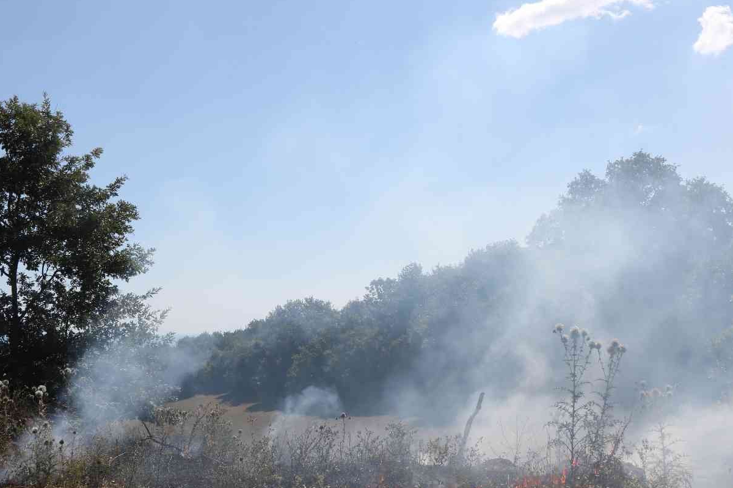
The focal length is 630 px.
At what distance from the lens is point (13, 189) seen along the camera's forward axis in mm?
10082

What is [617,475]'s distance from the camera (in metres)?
5.74

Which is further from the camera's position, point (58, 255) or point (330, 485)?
point (58, 255)

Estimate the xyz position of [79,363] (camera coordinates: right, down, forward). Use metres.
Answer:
(-4.49, 1.89, 10.16)

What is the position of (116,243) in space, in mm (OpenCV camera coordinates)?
(-3982, 1, 10421)

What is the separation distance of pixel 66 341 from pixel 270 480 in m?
5.21

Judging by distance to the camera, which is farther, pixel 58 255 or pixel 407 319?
pixel 407 319

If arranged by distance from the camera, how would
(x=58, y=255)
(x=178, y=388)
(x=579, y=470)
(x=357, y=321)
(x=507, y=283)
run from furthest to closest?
(x=357, y=321)
(x=507, y=283)
(x=178, y=388)
(x=58, y=255)
(x=579, y=470)

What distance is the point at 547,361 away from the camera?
20.1m

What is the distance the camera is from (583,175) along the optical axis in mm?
29431

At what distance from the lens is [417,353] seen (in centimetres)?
2505

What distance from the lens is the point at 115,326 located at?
10.7 metres

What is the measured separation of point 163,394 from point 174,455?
14.1ft

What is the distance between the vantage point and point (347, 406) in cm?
2691

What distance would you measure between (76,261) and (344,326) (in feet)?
66.0

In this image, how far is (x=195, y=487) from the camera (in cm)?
645

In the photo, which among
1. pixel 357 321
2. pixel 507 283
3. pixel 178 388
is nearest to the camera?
pixel 178 388

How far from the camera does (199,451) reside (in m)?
7.20

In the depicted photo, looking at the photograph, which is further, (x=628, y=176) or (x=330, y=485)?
(x=628, y=176)

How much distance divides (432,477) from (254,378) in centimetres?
2477

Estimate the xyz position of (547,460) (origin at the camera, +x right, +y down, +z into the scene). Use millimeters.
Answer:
(2024, 2423, 6833)

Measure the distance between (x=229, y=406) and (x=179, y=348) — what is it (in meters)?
9.83

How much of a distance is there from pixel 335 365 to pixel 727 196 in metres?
18.6
